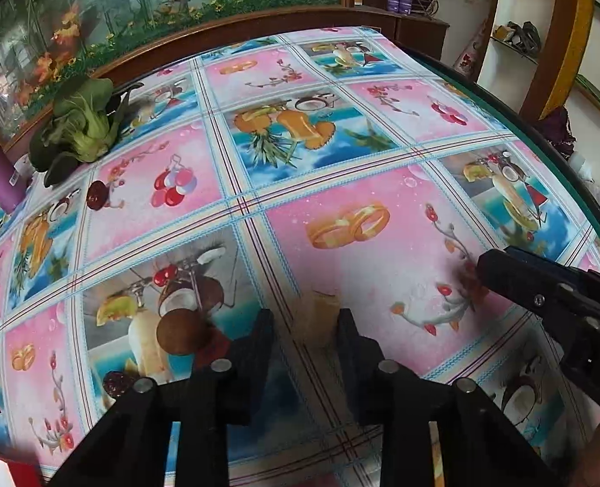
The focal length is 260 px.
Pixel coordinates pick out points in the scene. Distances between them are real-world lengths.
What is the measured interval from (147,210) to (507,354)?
0.26m

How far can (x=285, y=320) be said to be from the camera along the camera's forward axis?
126 millimetres

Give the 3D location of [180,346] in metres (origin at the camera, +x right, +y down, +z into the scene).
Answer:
(-0.056, 0.047, 0.105)

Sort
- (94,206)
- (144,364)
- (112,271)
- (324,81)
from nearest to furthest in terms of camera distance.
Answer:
(144,364) → (112,271) → (94,206) → (324,81)

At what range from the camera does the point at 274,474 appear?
85mm

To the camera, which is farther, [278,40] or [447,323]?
[278,40]

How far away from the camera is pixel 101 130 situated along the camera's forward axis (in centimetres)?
20.1

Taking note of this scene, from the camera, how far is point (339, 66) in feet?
0.96

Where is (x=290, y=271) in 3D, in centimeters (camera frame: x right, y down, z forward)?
(-0.5, 1.5, 14.0)

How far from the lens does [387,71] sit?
28.9 centimetres

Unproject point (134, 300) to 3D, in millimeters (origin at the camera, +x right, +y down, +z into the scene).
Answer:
(-101, 34, 133)

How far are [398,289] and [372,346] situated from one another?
52 millimetres

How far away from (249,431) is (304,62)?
1.295 feet

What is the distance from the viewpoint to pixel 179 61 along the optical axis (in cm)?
32.3

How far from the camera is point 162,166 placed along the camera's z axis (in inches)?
7.71

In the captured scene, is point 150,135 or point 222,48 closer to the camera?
point 150,135

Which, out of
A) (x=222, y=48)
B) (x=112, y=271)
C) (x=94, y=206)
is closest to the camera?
(x=112, y=271)

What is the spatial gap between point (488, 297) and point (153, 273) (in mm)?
205

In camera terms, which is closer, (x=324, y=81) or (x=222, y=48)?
(x=324, y=81)

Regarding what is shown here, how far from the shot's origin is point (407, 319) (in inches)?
4.85

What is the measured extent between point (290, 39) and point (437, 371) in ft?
1.51

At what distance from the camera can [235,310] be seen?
0.13 metres

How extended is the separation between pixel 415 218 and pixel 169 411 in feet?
0.54
